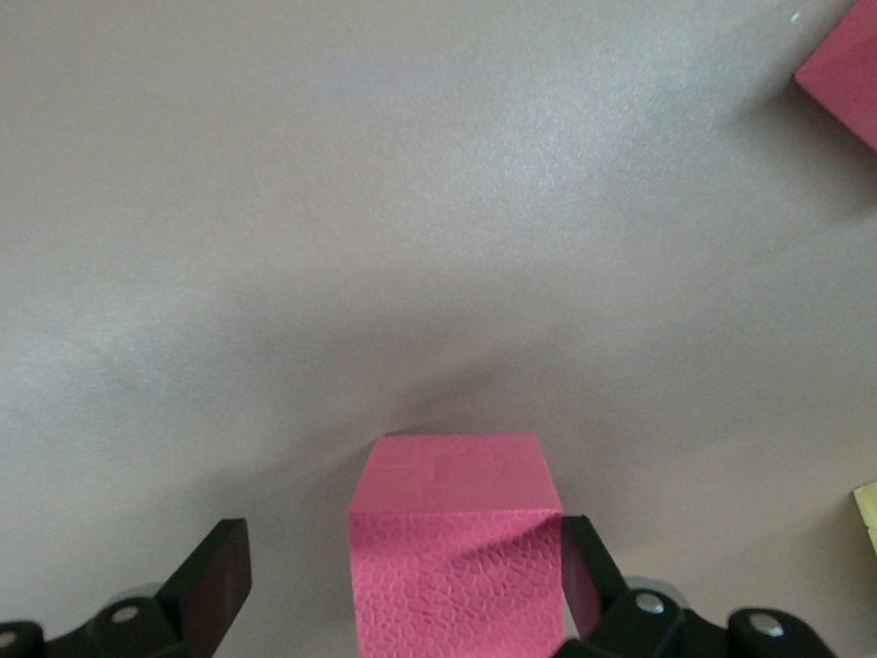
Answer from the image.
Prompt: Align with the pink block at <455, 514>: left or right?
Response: right

